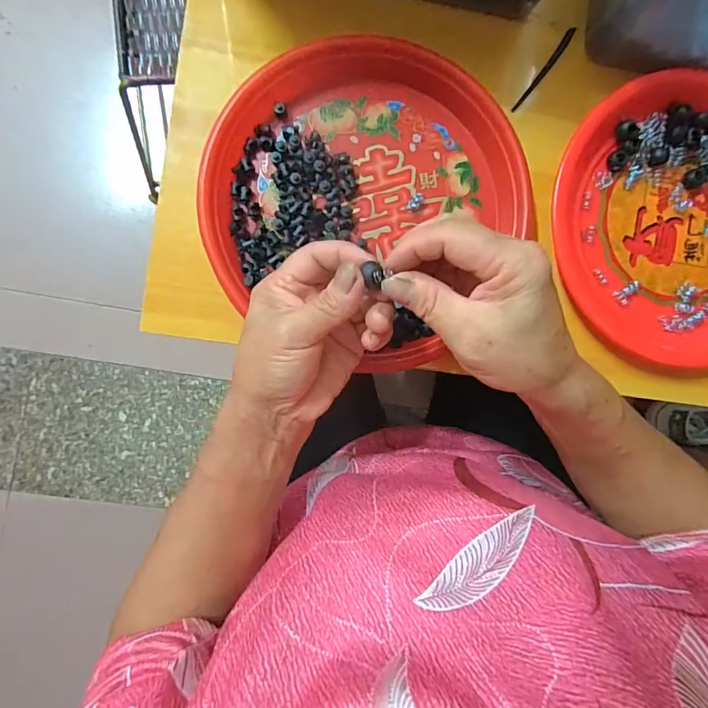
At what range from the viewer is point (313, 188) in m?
0.34

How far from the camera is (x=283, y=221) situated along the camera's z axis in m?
0.33

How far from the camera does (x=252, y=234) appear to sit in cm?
33.7

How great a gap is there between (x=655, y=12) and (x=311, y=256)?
0.981 feet

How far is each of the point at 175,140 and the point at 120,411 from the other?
65.3 centimetres

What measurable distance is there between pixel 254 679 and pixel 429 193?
318mm

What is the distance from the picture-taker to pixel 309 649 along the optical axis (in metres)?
0.21

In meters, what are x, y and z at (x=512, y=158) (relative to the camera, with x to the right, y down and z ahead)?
(0.120, -0.147, 0.325)

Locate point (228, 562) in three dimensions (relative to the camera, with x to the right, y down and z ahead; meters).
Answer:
(-0.080, 0.134, 0.300)

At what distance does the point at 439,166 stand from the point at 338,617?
1.016 ft

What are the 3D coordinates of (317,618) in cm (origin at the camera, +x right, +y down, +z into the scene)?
(-1.6, 12.2, 21.5)

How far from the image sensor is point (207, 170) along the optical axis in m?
0.31

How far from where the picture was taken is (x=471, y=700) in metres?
0.18

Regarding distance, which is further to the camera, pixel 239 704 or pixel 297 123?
pixel 297 123

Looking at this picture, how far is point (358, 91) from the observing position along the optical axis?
342 millimetres

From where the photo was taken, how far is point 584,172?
0.34m

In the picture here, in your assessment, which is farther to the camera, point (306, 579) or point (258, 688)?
point (306, 579)

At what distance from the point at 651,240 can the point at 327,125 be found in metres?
0.28

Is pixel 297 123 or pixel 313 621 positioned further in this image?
pixel 297 123

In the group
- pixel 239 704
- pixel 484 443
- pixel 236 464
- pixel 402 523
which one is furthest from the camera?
pixel 484 443

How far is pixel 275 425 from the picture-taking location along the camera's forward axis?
0.877 ft

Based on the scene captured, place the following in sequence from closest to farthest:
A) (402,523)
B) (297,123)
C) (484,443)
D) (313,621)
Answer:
(313,621) < (402,523) < (297,123) < (484,443)

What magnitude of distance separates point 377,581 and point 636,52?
41.9 centimetres
